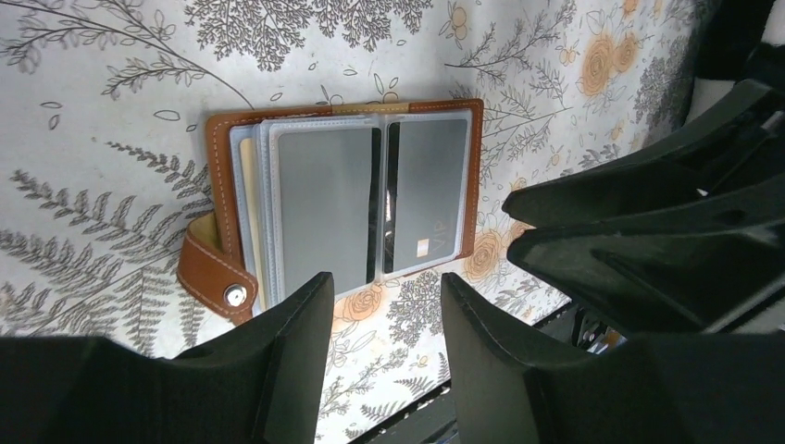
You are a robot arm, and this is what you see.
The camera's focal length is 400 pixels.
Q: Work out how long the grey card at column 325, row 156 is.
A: 2.9 in
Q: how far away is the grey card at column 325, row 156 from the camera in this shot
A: 7.1 in
